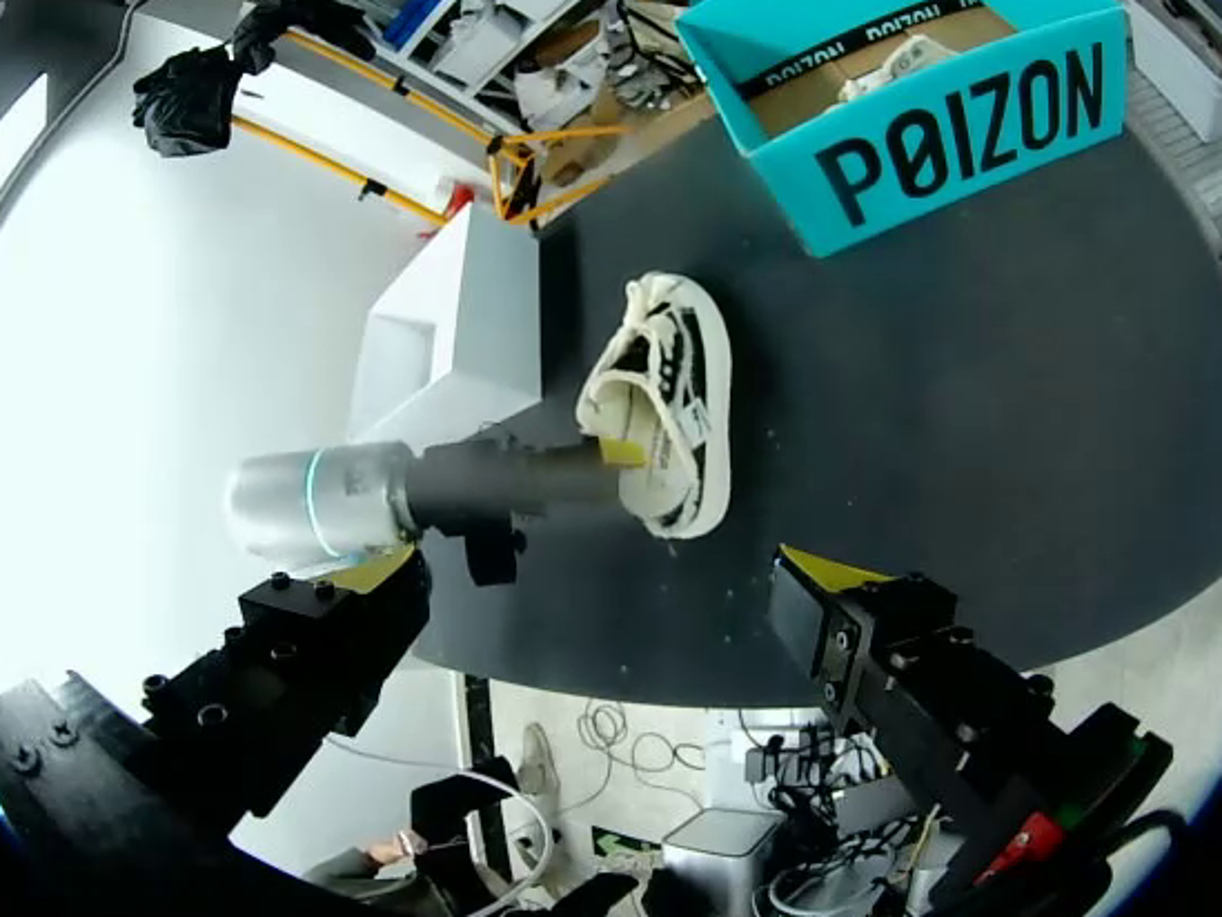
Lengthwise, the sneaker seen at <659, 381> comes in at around 243 millimeters.
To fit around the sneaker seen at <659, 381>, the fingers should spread 134 millimeters.
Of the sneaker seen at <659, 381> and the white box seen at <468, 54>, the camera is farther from the white box.
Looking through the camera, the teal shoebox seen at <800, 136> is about 274 millimeters away.
